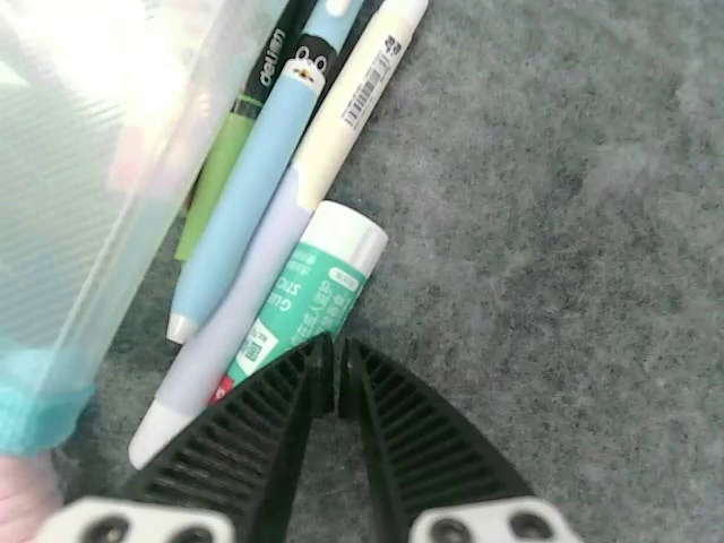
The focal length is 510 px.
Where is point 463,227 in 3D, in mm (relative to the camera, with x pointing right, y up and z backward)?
(26, 13, -144)

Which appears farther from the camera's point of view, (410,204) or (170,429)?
(410,204)

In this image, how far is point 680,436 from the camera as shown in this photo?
0.15 meters

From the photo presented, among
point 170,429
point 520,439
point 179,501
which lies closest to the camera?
point 179,501

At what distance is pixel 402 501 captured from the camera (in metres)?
0.08

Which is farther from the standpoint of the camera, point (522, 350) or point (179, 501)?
point (522, 350)

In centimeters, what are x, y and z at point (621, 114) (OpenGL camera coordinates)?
(7.5, 4.7, -15.4)

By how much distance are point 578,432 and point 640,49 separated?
0.384ft

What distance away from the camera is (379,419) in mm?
100

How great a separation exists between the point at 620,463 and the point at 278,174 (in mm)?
124

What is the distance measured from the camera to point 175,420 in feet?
0.40

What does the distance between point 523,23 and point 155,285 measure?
0.13 meters

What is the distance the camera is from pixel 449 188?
14.5 cm

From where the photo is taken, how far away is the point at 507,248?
145 mm

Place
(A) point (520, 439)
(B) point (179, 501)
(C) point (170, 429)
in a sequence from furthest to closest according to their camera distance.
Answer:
(A) point (520, 439) > (C) point (170, 429) > (B) point (179, 501)

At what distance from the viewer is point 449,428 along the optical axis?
97mm

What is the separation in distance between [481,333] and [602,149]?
66mm

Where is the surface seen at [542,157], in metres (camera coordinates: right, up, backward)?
(0.050, 0.033, -0.149)

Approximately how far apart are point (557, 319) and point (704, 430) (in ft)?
0.18

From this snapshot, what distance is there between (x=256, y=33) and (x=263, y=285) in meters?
0.06

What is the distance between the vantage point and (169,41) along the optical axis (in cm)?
12.7

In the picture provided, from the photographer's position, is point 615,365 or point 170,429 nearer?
point 170,429

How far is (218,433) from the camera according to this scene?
94 mm
